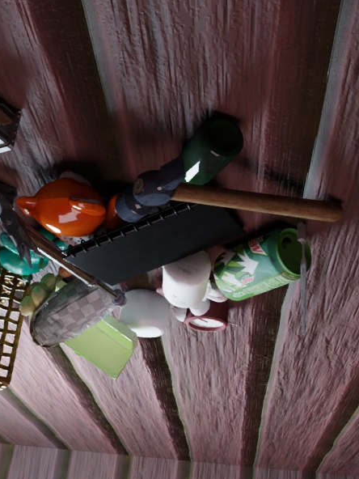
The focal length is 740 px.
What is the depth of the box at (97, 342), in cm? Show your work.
Edges: (66, 340), (118, 376)
Physical size: about 12.0 cm
Size in pixels = sqrt((118 - 66)^2 + (376 - 340)^2) = 63 px
Distance from the camera = focal length * physical size / size in pixels = 740 * 12.0 / 63 = 141.0 cm
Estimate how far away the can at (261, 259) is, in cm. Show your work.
Edges: (213, 281), (301, 250)
Physical size: about 14.5 cm
Size in pixels = sqrt((301 - 213)^2 + (281 - 250)^2) = 93 px
Distance from the camera = focal length * physical size / size in pixels = 740 * 14.5 / 93 = 115.4 cm
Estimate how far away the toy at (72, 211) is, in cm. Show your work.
Edges: (14, 204), (116, 196)
Physical size: about 14.5 cm
Size in pixels = sqrt((116 - 14)^2 + (204 - 196)^2) = 102 px
Distance from the camera = focal length * physical size / size in pixels = 740 * 14.5 / 102 = 105.2 cm
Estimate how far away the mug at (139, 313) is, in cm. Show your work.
Edges: (114, 314), (170, 313)
Physical size: about 10.8 cm
Size in pixels = sqrt((170 - 114)^2 + (314 - 313)^2) = 56 px
Distance from the camera = focal length * physical size / size in pixels = 740 * 10.8 / 56 = 142.7 cm
